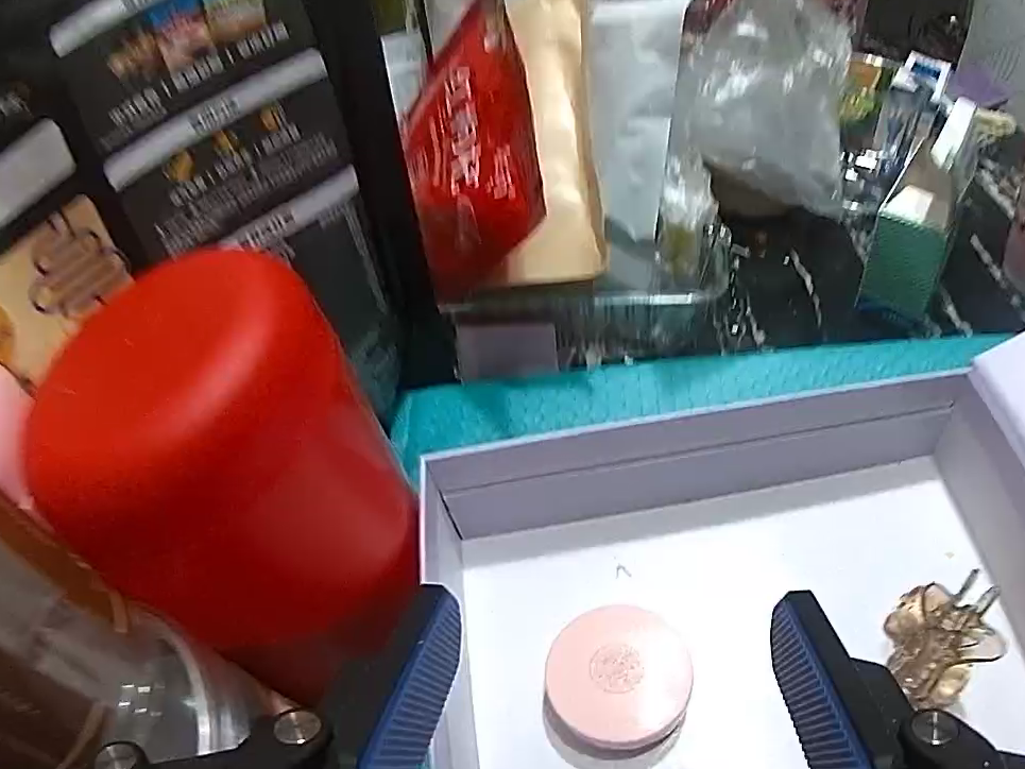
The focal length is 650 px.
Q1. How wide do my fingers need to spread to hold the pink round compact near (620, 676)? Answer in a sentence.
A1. For the pink round compact near (620, 676), the width is 49mm.

